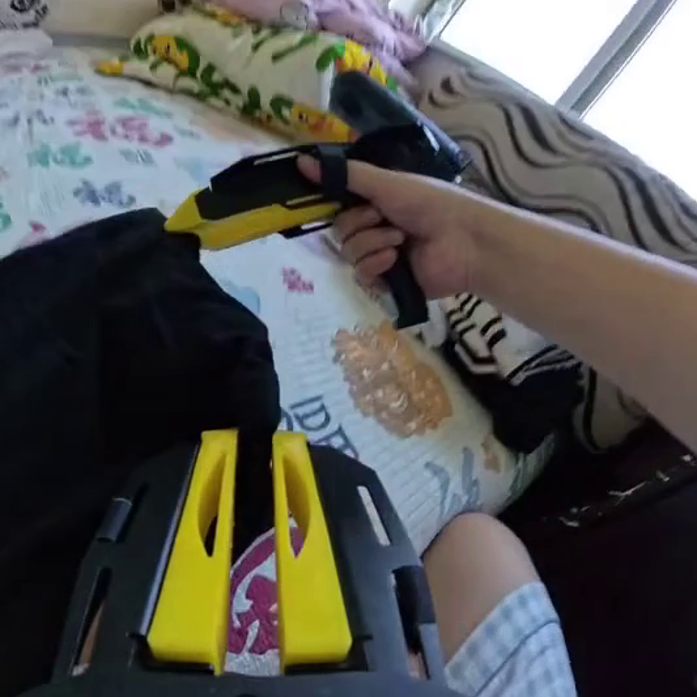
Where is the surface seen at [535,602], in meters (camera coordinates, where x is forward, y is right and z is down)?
(0.299, 0.209, 0.239)

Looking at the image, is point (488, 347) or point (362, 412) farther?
point (488, 347)

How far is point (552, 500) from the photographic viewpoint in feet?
2.164

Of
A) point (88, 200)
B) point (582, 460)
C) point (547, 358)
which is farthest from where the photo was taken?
point (582, 460)

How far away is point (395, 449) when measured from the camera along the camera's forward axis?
438mm

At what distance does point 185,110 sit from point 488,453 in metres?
1.182

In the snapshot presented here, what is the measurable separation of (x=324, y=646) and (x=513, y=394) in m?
0.612

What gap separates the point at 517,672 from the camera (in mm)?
226

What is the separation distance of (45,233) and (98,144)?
34.1cm

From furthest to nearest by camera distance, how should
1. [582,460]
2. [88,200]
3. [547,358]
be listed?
[582,460] → [547,358] → [88,200]

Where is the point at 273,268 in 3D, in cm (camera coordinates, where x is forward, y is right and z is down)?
(54.7, -10.8, -12.2)

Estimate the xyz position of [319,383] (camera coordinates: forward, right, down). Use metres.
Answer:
(0.438, -0.034, 0.041)

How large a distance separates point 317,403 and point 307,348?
8.4 cm

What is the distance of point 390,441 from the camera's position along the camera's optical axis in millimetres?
442

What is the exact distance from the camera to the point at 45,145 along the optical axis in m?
0.483

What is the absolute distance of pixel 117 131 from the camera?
25.01 inches

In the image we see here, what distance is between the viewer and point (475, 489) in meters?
0.494

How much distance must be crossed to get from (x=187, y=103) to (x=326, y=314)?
3.237 feet

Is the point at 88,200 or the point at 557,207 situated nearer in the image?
the point at 88,200

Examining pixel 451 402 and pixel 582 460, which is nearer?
pixel 451 402

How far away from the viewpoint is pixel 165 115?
2.714 ft

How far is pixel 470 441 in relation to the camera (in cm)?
55.6

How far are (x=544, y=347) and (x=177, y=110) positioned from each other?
110.0 centimetres
